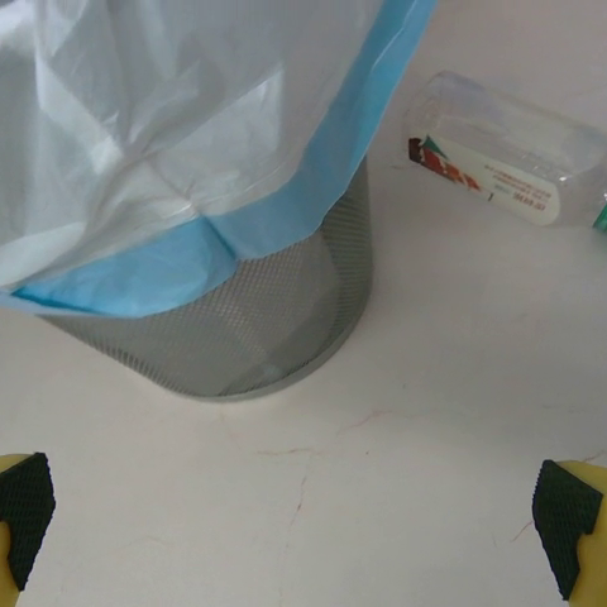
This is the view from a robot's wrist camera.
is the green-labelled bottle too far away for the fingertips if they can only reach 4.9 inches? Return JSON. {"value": true}
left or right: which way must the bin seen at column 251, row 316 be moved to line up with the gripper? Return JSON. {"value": "right"}
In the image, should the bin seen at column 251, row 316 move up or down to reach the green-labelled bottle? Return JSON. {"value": "up"}
